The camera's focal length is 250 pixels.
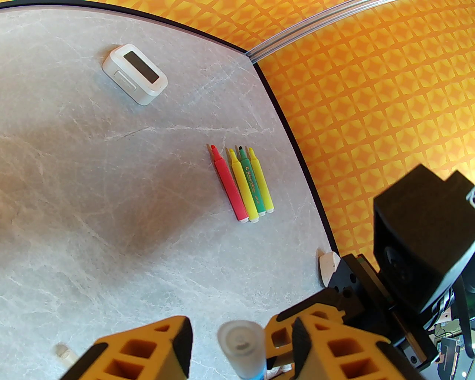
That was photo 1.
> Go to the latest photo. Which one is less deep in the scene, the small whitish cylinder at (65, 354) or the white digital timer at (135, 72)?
The small whitish cylinder
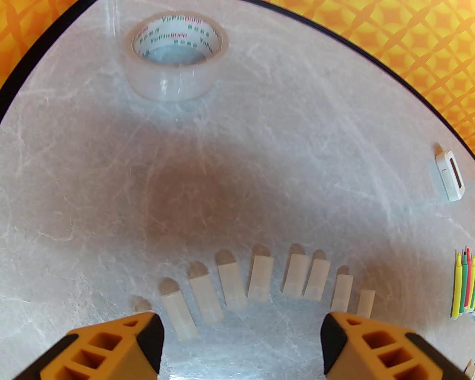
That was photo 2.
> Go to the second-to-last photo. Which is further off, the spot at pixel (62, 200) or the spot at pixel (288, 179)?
The spot at pixel (288, 179)
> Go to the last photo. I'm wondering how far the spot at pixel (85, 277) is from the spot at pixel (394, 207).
~326 mm
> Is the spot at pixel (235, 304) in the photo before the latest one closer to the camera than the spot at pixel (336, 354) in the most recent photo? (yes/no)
No
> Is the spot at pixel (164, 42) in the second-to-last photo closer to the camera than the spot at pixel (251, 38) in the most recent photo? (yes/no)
No
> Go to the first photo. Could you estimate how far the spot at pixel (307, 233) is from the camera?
~565 mm
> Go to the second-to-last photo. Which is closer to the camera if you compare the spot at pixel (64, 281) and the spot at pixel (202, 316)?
The spot at pixel (64, 281)
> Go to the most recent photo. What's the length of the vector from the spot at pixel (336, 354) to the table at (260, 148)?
~182 mm
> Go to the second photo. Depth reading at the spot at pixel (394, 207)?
~256 mm
